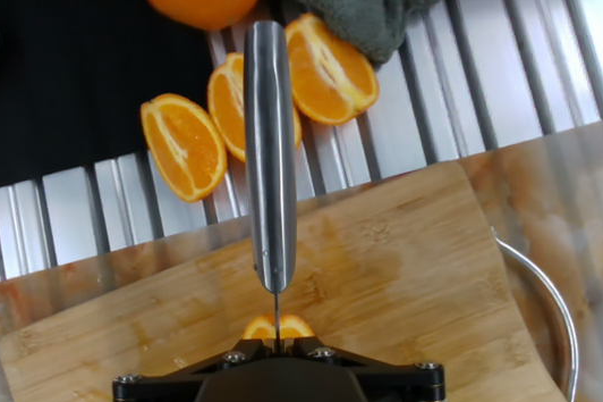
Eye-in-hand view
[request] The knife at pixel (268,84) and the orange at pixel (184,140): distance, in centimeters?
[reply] approx. 19.5 cm
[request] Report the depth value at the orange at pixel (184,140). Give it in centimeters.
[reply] approx. 34.2 cm
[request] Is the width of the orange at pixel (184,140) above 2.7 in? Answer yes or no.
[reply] no
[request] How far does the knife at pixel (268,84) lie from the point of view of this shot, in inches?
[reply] approx. 6.2 in
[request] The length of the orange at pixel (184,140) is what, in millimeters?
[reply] approx. 72 mm
